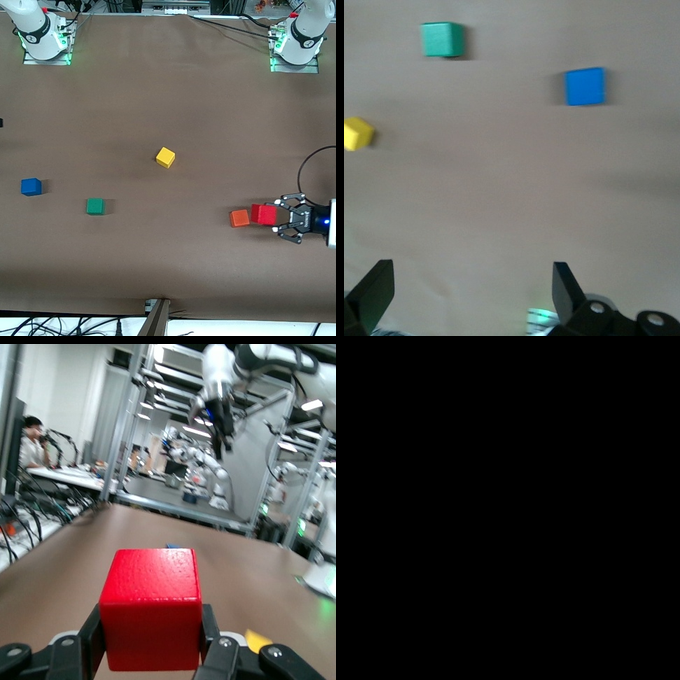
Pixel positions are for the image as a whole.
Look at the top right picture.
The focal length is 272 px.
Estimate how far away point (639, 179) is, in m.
0.46
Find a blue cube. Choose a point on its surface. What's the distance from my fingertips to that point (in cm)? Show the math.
Where the fingertips would meet: pixel (476, 267), depth ~ 16.4 cm
Blue cube: pixel (584, 87), depth ~ 39.2 cm
Forward = object depth - fingertip depth = 39.2 - 16.4 = 22.8 cm
Right of the fingertips ~ 14.2 cm
Down from the fingertips ~ -17.9 cm
Total distance = sqrt(forward**2 + right**2 + down**2) = sqrt(22.8**2 + 14.2**2 + (-17.9)**2) = 32.3 cm
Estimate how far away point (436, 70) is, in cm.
49.8
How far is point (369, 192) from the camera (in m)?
0.67
